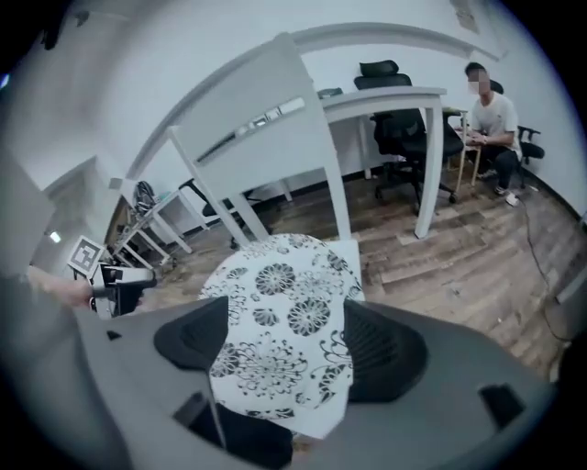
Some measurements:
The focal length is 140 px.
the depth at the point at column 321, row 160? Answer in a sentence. From the viewpoint of this photo, the point at column 321, row 160 is 9.0 in away.
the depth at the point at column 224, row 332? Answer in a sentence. From the viewpoint of this photo, the point at column 224, row 332 is 2.9 in away.
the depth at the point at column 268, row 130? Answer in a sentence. From the viewpoint of this photo, the point at column 268, row 130 is 8.4 in away.
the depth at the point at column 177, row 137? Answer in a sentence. From the viewpoint of this photo, the point at column 177, row 137 is 9.6 in away.
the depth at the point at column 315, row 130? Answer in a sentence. From the viewpoint of this photo, the point at column 315, row 130 is 7.7 in away.
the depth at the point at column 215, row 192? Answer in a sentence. From the viewpoint of this photo, the point at column 215, row 192 is 13.5 in away.
